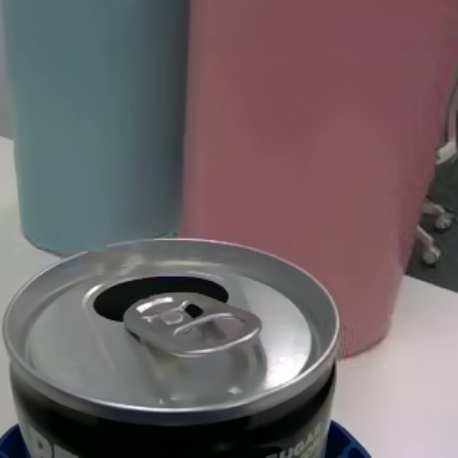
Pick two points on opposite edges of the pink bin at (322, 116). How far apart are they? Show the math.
Real span ≈ 13.9 cm
Opposite edges: (186, 140), (434, 162)
Span in pixels = √((434 − 186)² + (162 − 140)²) = 249 px
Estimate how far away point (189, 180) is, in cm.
35.4
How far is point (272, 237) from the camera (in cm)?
31.5
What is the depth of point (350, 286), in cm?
32.5
